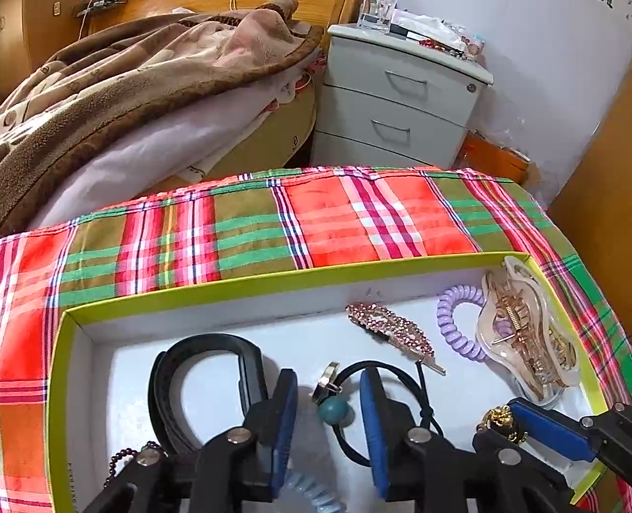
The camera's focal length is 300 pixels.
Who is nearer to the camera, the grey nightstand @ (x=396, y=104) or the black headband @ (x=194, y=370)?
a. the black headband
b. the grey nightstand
a. the black headband

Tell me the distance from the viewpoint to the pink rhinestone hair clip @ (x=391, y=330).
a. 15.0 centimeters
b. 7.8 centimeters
a. 15.0 centimeters

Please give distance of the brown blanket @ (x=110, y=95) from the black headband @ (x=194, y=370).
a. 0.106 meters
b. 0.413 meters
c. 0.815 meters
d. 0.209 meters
b. 0.413 meters

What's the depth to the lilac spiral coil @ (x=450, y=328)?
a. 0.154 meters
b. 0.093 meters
a. 0.154 meters

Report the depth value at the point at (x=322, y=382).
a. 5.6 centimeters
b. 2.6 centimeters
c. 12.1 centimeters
c. 12.1 centimeters

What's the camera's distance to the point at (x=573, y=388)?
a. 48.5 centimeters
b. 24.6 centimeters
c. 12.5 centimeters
c. 12.5 centimeters

